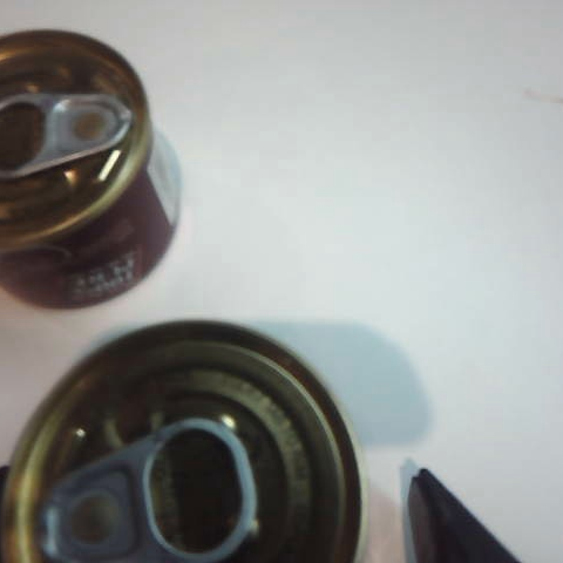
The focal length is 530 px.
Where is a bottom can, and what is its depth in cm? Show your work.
Pixel: (190, 445)
Endpoints: (19, 442), (354, 442)
Apparent size = 354 − 19 = 335 px
Physical size ≈ 5.2 cm
Distance = focal length × physical size / apparent size = 530 × 5.2 / 335 = 8.2 cm
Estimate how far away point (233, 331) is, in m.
0.09
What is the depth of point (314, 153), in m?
0.15
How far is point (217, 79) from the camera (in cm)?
16.3
